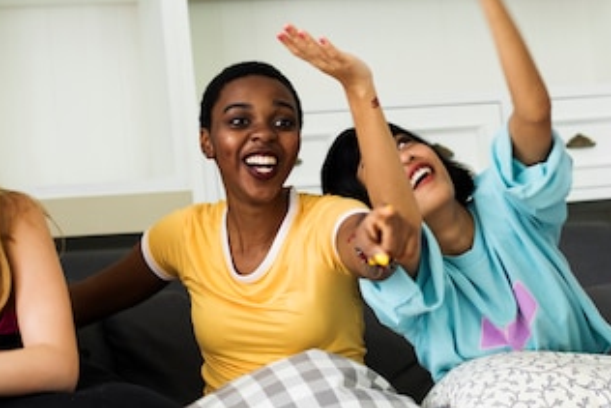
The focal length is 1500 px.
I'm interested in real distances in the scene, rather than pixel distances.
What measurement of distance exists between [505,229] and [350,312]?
29 cm

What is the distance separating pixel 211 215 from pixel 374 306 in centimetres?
35

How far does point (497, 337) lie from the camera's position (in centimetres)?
239

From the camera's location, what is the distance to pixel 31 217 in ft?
7.15

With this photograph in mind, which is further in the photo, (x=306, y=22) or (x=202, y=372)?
(x=306, y=22)

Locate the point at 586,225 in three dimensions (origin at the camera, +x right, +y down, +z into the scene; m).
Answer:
(0.57, 0.04, 3.04)

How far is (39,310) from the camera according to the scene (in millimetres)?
2059

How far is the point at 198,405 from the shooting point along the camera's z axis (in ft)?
7.02

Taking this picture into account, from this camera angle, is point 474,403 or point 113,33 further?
point 113,33

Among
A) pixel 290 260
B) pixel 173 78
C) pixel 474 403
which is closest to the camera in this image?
pixel 474 403

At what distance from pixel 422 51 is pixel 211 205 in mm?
1393

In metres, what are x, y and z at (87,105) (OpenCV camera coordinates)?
(-0.52, -0.24, 3.65)

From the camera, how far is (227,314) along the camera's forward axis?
2387mm

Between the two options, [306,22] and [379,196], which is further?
[306,22]

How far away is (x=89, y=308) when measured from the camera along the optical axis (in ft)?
8.23

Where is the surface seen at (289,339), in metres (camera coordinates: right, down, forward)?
(-0.03, 0.21, 2.34)

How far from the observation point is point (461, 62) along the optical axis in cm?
386

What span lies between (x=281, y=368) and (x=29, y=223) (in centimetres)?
41

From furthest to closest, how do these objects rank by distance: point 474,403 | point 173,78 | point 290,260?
point 173,78, point 290,260, point 474,403

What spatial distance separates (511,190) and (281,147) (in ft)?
1.23

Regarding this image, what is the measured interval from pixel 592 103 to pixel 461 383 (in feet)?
5.16

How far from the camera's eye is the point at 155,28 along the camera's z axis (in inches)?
136

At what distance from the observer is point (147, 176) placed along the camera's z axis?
361 cm
